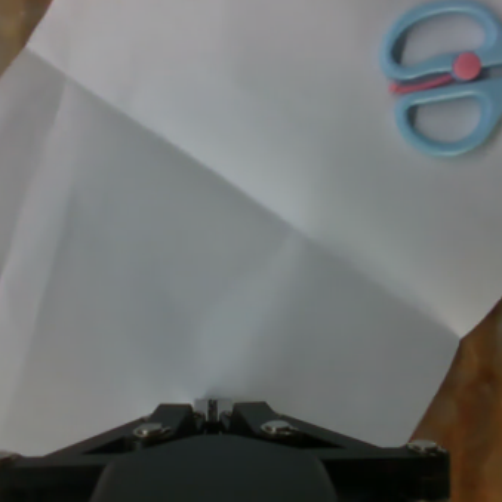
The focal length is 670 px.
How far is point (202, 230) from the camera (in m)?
0.27
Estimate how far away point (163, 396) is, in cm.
27.6
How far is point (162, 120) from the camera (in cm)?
26.2
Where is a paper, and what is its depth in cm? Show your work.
Location: (178, 236)
Edge pixels: (12, 67), (448, 366)
Span in the image = √((448 − 12)² + (366 − 67)²) = 529 px
Actual span ≈ 21.2 cm
Distance = focal length × actual span / span in the image = 670 × 21.2 / 529 = 26.9 cm
